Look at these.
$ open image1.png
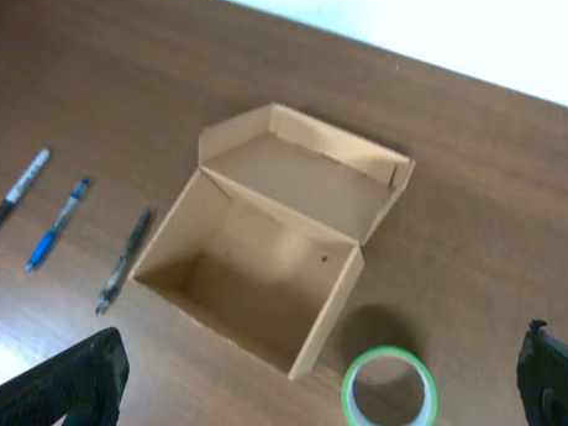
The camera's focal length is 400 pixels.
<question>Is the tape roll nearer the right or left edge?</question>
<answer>right</answer>
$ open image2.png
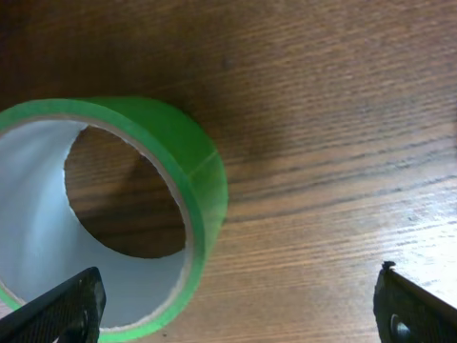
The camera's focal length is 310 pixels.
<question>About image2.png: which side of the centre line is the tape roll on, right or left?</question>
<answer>left</answer>
